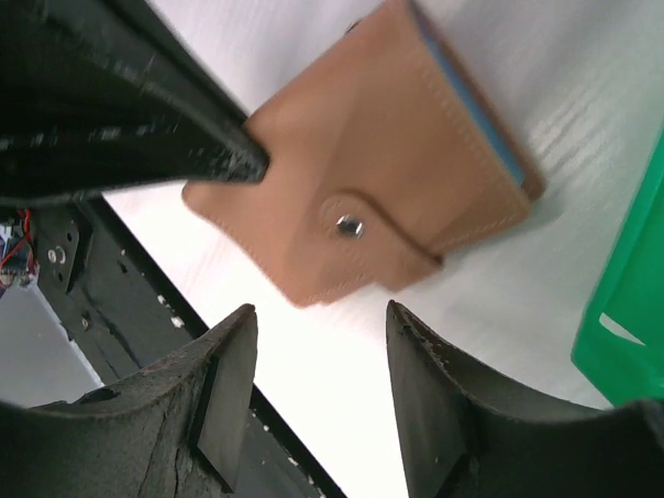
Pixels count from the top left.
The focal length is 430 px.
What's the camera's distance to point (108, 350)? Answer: Depth: 31 cm.
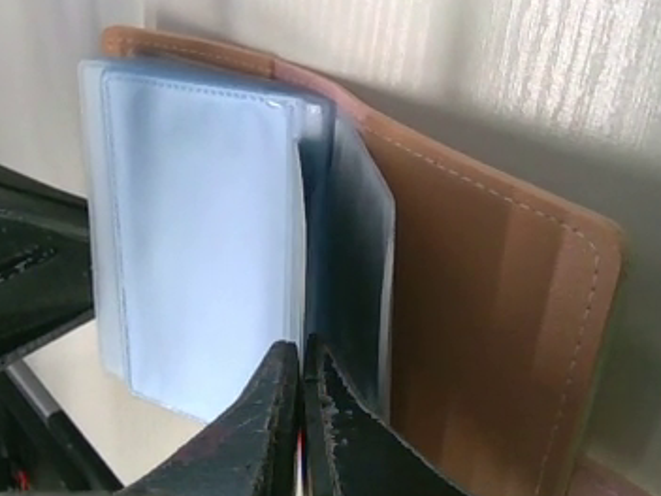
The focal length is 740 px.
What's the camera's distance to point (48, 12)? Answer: Depth: 26 cm.
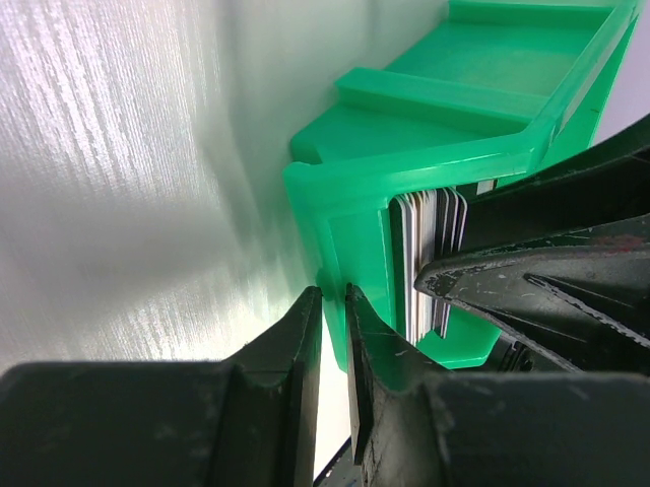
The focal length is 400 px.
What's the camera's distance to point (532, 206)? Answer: Depth: 15 cm.
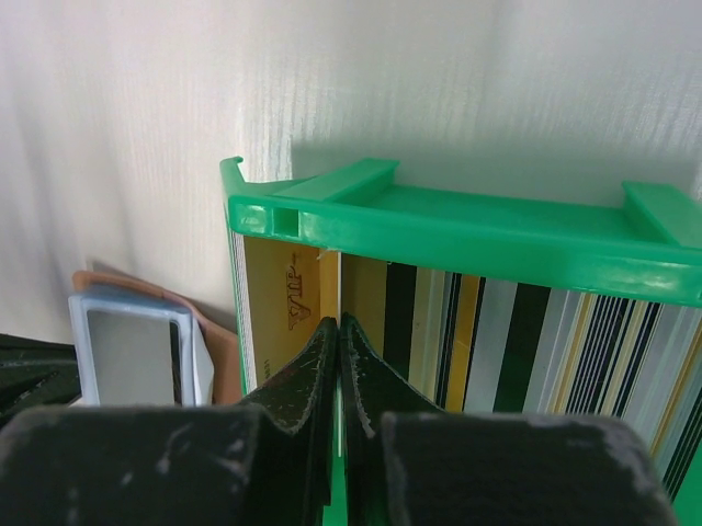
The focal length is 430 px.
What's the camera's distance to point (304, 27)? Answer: Depth: 16 cm.
